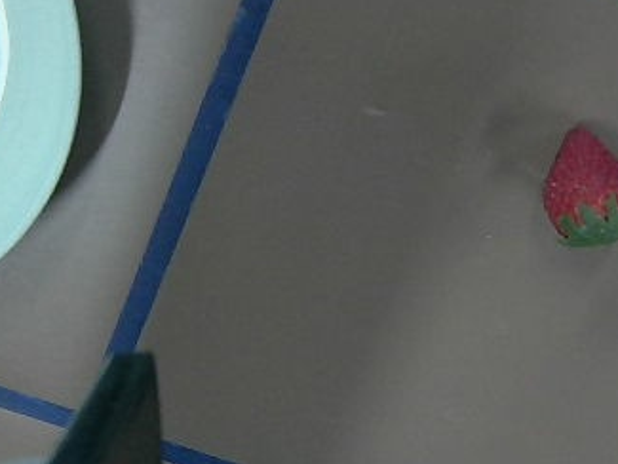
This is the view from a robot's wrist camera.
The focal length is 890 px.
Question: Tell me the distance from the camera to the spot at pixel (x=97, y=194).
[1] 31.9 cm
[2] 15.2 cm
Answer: [1] 31.9 cm

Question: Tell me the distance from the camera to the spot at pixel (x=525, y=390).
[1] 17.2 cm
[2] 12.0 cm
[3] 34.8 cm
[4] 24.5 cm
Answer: [3] 34.8 cm

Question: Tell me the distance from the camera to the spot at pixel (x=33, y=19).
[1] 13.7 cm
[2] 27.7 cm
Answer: [2] 27.7 cm

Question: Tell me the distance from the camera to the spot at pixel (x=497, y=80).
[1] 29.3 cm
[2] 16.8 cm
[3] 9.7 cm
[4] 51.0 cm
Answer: [1] 29.3 cm

